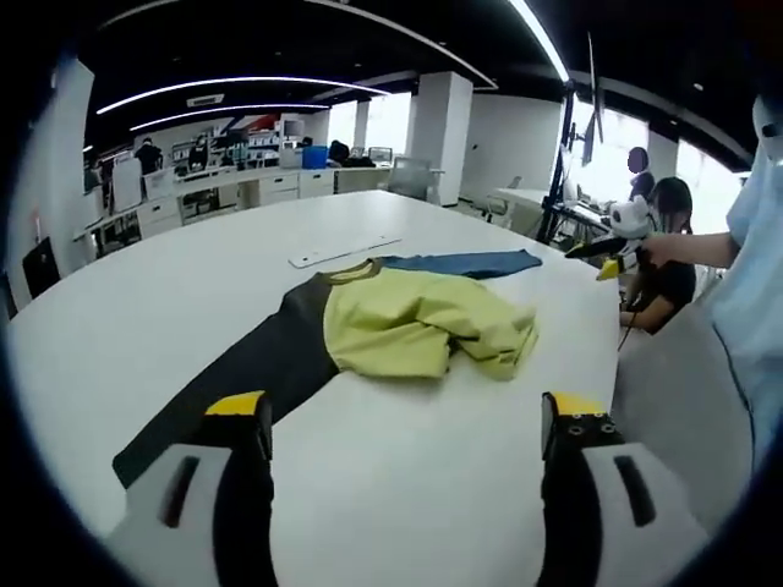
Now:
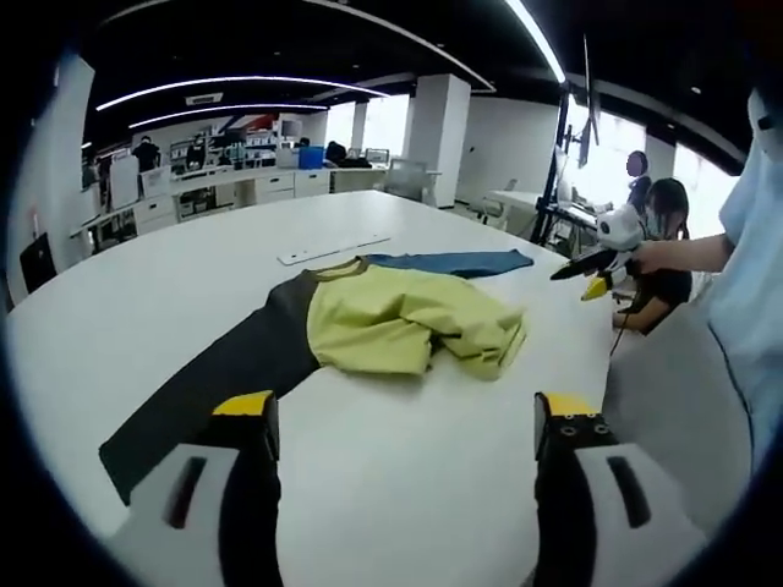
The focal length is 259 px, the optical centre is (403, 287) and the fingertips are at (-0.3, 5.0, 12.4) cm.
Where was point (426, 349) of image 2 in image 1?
[445, 351]
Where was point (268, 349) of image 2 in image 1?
[285, 353]
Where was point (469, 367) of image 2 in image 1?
[486, 368]
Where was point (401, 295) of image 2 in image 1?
[419, 298]
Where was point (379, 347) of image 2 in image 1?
[396, 350]
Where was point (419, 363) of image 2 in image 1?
[437, 366]
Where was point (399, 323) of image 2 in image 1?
[416, 326]
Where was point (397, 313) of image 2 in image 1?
[413, 316]
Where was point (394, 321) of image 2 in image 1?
[411, 324]
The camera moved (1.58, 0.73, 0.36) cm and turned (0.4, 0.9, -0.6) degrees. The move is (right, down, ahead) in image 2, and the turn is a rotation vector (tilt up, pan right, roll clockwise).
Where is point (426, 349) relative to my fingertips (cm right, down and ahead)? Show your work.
Match in image 1: (445, 351)
Lens distortion: small
With the camera's turn undone = (445, 351) rotated by (-0.4, -0.9, 0.6) degrees = (440, 353)
Disparity in x = 440 - 426 = 14 px
Pixels from centre = 440 - 403 = 37 px
Depth = (focal length × move right - pixels from centre × move ahead) / disparity = (259 × 1.58 - 37 × 0.36) / 14 = (409.22 - 13.32) / 14 = 395.9 / 14 = 28.3 cm
Right of the camera ≈ 2.6 cm
Down from the camera ≈ 6.9 cm
From the fingertips = (right, down, depth) - fingertips = (2.6, 6.9, 28.3) - (-0.3, 5.0, 12.4) = (2.9, 1.9, 15.9) cm
Between the fingers? no
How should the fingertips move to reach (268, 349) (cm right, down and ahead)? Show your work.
Match in image 1: (285, 353)
Lens distortion: too large to triangulate
Estimated depth ≈ 28.1 cm
Right of the camera ≈ -16.7 cm
Down from the camera ≈ 7.6 cm
From the fingertips = (right, down, depth) - fingertips = (-16.7, 7.6, 28.1) - (-0.3, 5.0, 12.4) = (-16.4, 2.6, 15.7) cm
Between the fingers? no
